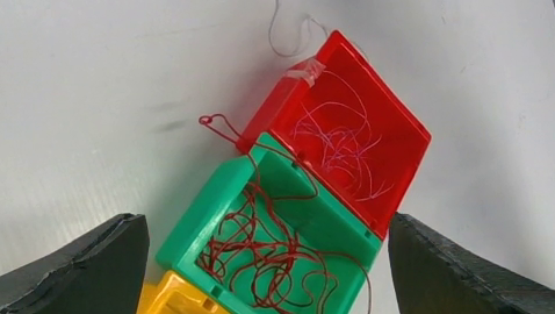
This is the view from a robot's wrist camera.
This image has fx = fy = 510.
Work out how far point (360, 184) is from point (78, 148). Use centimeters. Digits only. 25.8
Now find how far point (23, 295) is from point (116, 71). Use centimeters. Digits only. 33.8
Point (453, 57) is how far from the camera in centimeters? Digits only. 64.0
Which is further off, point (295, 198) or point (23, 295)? point (295, 198)
